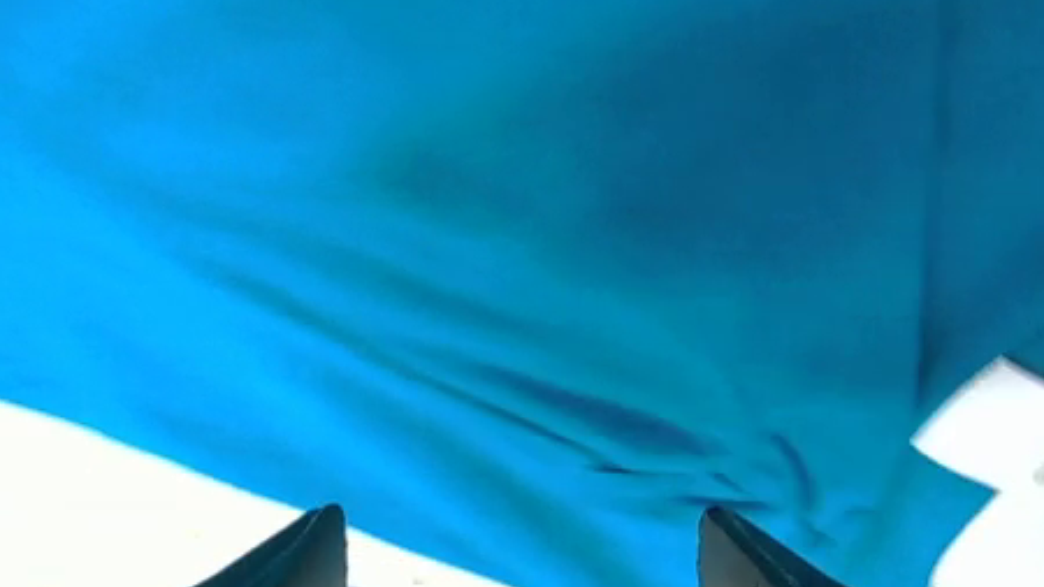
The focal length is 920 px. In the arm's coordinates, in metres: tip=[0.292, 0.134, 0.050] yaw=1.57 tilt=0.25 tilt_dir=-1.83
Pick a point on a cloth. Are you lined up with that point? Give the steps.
Cloth: pixel (527, 203)
Spot straight below the gripper: (576, 344)
Offset right in the picture ≈ -0.009 m
Offset up in the picture ≈ 0.032 m
Picture right, in the arm's axes = (cos(yaw), sin(yaw)) = (cos(1.57), sin(1.57)) = (0.001, 1.000)
Picture up, in the arm's axes = (-sin(yaw), cos(yaw)) = (-1.000, 0.001)
Move = offset right * picture right + offset up * picture up = -0.009 * (0.001, 1.000) + 0.032 * (-1.000, 0.001) = (-0.032, -0.009) m
New position = tip + move = (0.292, 0.134) + (-0.032, -0.009) = (0.260, 0.125) m
Length of the move = sqrt((-0.032)^2 + (-0.009)^2) = 0.033 m
Lined up (within 0.02 m)? 0.033 >= 0.02, so no
